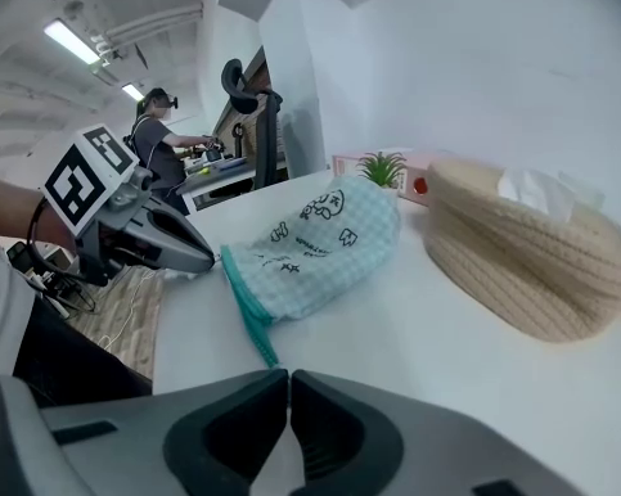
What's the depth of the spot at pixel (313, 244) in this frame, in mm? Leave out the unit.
195
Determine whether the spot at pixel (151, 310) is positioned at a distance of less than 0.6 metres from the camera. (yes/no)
No.
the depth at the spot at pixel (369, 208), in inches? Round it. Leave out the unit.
7
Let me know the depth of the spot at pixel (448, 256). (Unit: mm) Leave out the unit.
164
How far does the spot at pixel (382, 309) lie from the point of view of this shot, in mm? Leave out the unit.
146
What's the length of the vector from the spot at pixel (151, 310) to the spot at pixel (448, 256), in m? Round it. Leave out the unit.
1.87
